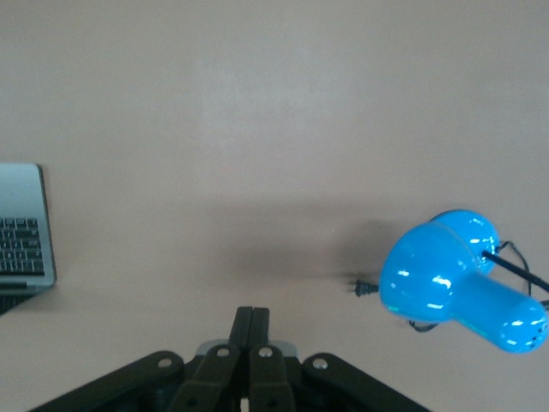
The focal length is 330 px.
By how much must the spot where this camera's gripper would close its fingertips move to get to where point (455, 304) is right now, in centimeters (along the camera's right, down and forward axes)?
(18.2, 3.3, 15.1)

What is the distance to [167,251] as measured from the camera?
57.1cm

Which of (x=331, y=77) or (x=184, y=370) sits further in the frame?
(x=331, y=77)

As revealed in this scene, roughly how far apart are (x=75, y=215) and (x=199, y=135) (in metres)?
0.25

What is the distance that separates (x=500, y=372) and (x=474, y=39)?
0.59m

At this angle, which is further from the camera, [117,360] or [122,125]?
[117,360]

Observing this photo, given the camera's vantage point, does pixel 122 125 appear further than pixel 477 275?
Yes

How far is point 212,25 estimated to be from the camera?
0.50 meters

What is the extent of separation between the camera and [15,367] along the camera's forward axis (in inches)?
24.25

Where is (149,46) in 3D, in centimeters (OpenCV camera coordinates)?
(-19.6, -24.7, 50.8)

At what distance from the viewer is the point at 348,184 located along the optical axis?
0.55 meters

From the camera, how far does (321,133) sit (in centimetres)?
53.2

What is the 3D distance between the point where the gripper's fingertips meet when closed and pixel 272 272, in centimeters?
41.8

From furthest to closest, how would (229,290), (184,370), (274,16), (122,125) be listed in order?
(229,290) → (122,125) → (274,16) → (184,370)

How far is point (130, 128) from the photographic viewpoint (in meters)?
0.53

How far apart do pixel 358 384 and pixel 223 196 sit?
473 mm

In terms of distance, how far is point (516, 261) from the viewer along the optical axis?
1.881ft

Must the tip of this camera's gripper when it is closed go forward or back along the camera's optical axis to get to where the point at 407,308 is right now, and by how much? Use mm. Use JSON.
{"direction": "forward", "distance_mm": 182}

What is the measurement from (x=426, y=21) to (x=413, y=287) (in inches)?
16.10

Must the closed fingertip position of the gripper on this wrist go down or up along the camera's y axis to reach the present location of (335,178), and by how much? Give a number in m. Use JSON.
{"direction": "up", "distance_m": 0.108}

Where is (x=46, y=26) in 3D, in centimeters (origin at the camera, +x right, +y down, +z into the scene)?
(-35.1, -27.7, 50.3)

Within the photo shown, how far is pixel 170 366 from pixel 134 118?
1.648 feet

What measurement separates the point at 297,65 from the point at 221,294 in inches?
15.84

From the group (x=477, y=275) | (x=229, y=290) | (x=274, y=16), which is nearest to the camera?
(x=477, y=275)

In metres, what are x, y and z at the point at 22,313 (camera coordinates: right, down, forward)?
(-0.459, 0.192, 0.595)

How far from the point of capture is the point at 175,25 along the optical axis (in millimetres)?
501

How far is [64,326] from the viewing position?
1.965ft
